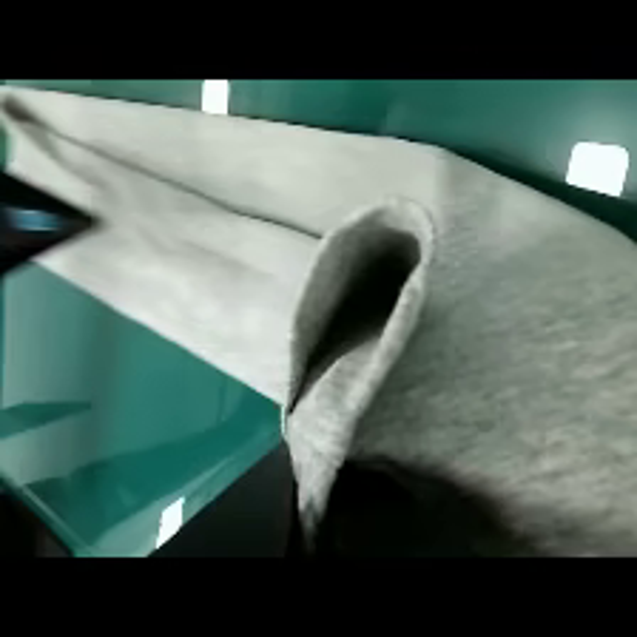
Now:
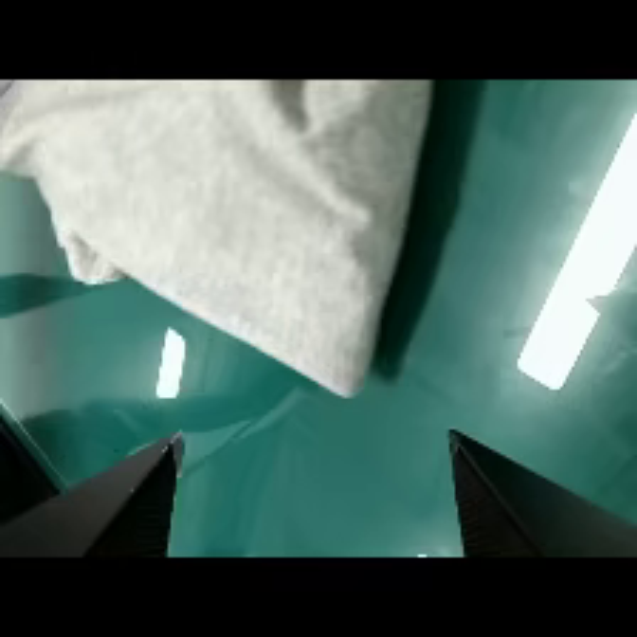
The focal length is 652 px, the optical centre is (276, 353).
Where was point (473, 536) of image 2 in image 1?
on the gripper
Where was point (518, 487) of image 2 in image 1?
on the gripper
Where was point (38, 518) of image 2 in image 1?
on the gripper
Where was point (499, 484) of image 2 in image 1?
on the gripper
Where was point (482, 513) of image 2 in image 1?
on the gripper
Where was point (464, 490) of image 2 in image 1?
on the gripper
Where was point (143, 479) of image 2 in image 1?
on the gripper
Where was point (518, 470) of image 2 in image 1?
on the gripper
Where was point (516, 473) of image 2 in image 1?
on the gripper
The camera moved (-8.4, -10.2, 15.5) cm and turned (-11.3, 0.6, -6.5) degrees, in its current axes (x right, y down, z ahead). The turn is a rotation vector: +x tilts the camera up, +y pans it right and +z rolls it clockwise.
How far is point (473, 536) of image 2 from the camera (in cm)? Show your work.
Same point in image 1: it moves with the camera, so can't triangulate
Depth by eye: about 14.6 cm
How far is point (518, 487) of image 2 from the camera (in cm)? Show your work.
Same point in image 1: it moves with the camera, so can't triangulate
Depth by eye: about 12.8 cm
